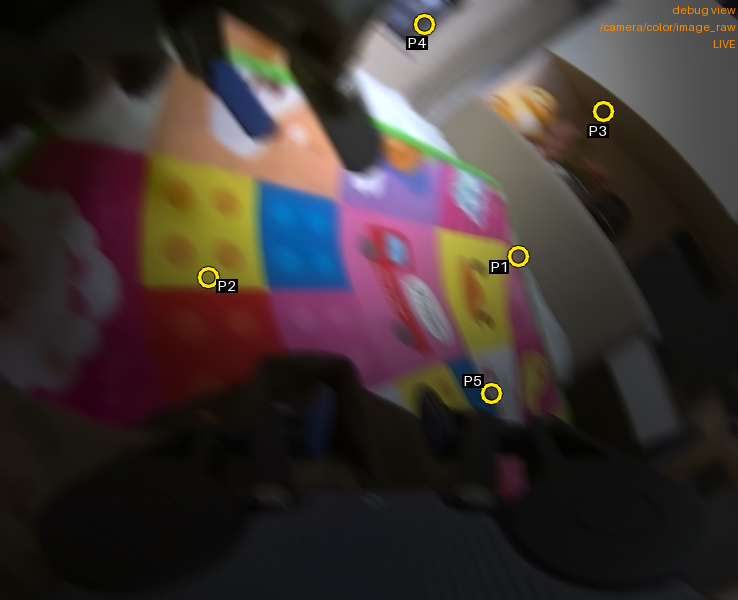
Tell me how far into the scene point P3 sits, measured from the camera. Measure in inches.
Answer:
51.0in
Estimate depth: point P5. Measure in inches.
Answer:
19.8in
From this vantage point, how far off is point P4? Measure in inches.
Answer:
68.8in
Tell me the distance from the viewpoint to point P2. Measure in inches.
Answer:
8.2in
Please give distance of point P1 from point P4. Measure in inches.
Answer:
87.6in
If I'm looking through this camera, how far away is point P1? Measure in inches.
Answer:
24.5in
